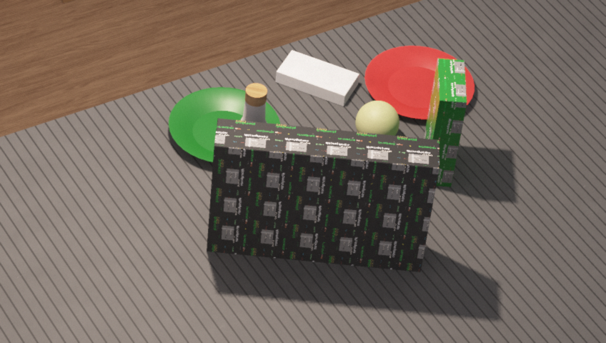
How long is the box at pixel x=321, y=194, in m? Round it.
0.3 meters
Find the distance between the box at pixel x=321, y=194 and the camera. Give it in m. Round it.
2.8 meters
